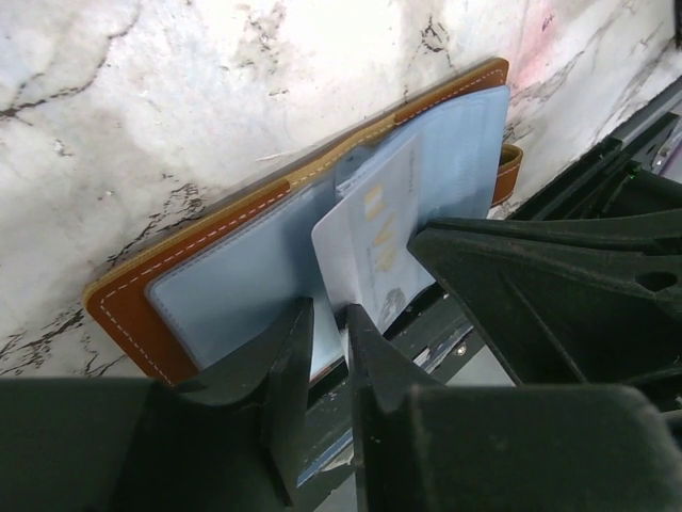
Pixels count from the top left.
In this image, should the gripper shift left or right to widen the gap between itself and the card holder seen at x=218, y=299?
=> right
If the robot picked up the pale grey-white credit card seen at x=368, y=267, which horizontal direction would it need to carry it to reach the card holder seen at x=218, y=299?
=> left
